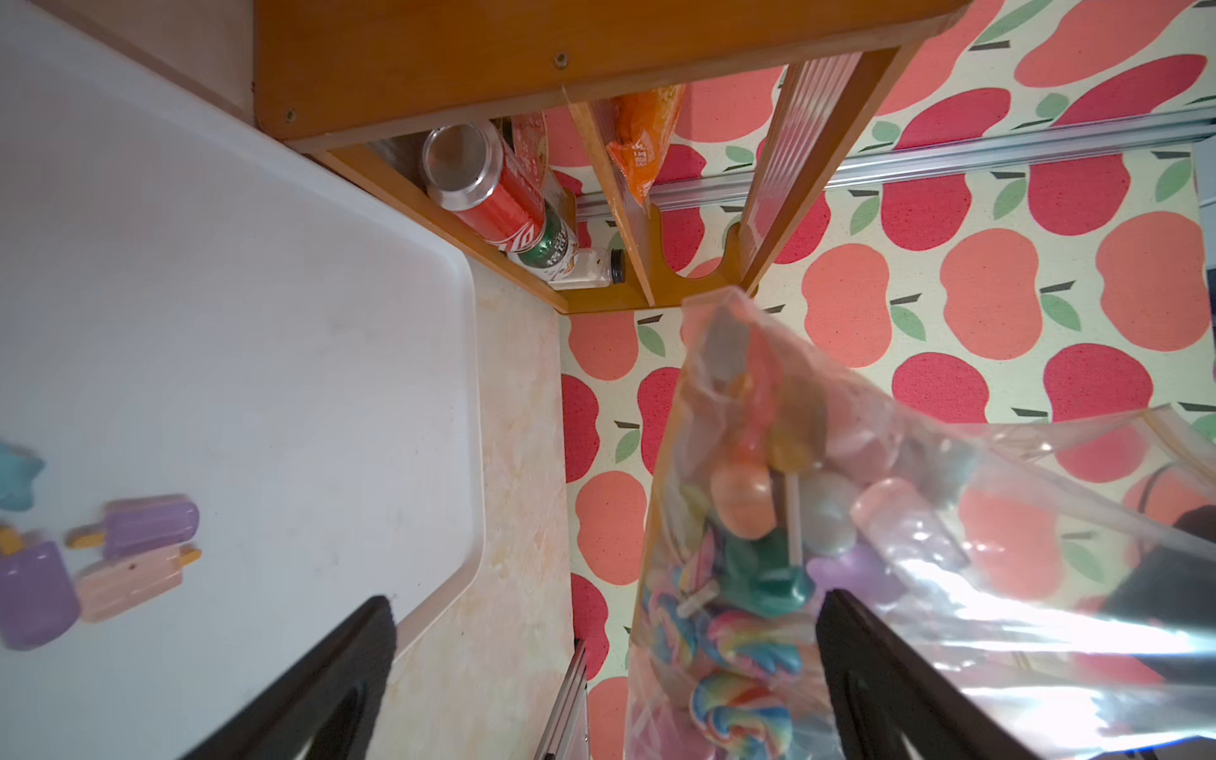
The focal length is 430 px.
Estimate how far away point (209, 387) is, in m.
0.177
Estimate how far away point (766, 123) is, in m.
0.582
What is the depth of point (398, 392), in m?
0.294
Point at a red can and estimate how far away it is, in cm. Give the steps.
Pixel: (479, 185)
Edges: (451, 210), (519, 163)
Apparent span = sqrt((519 - 451)^2 + (210 - 163)^2) = 83 px
Actual span: about 5.9 cm
Distance from the camera = focal length * actual span / apparent span = 430 * 5.9 / 83 = 30.6 cm
